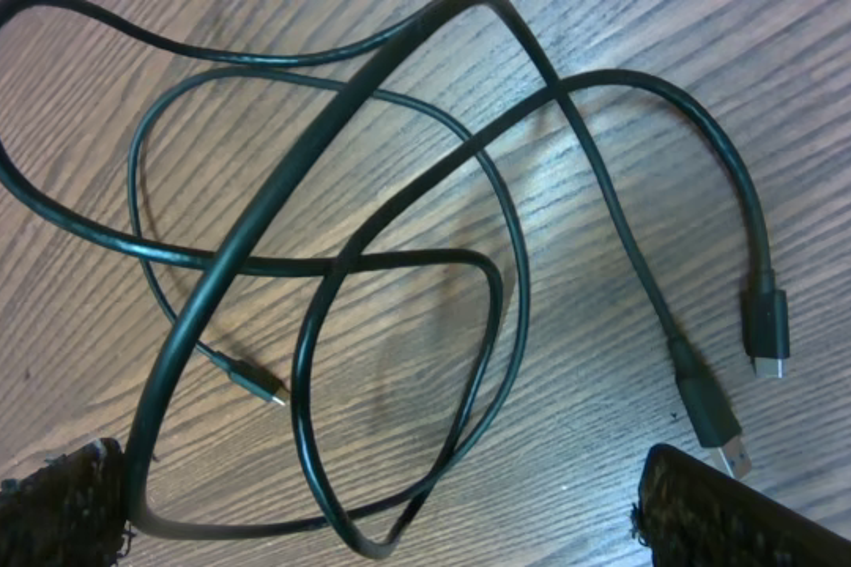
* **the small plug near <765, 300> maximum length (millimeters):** 36
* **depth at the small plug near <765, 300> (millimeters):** 167
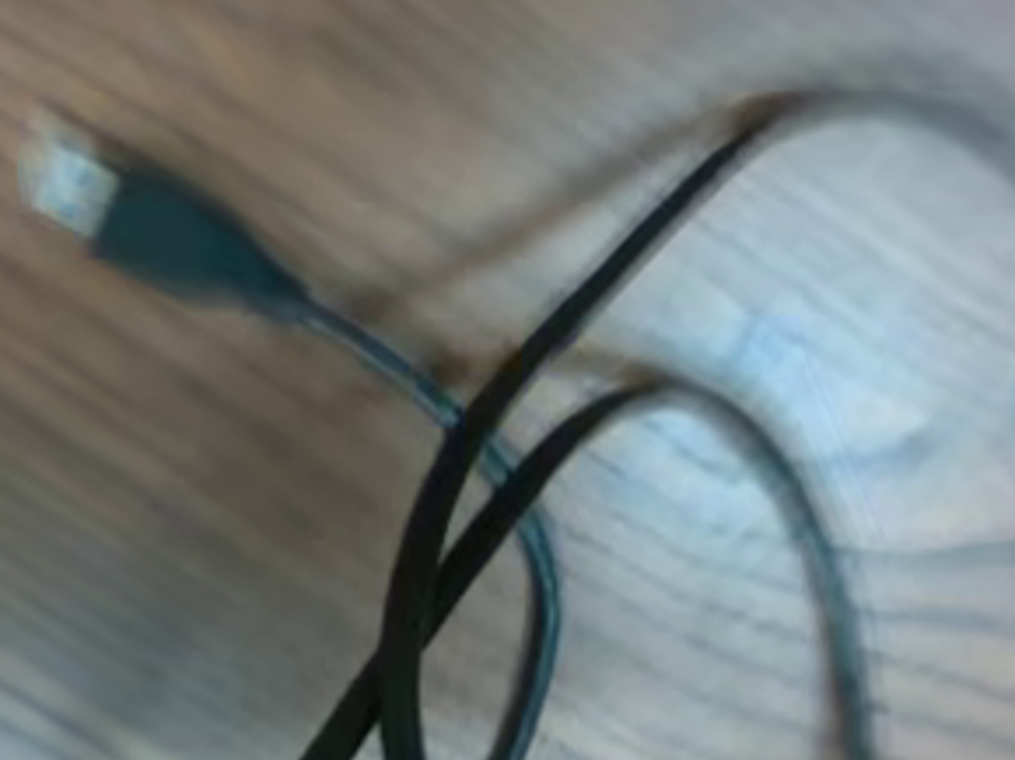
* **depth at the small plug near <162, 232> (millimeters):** 191
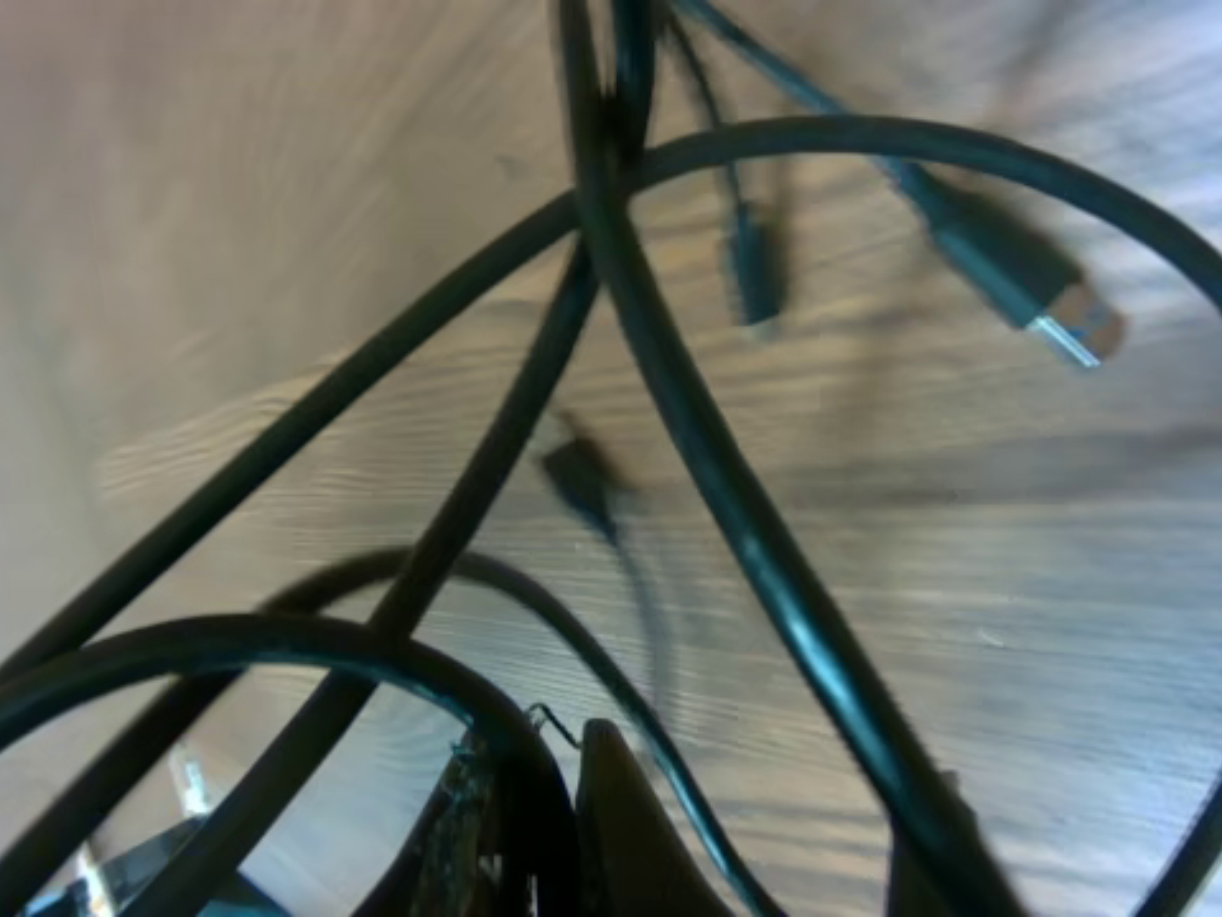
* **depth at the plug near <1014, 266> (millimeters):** 159
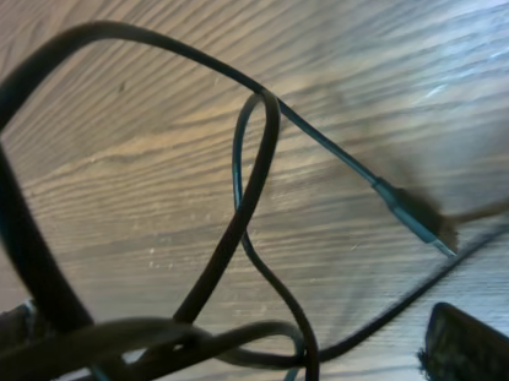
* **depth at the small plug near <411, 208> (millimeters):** 195
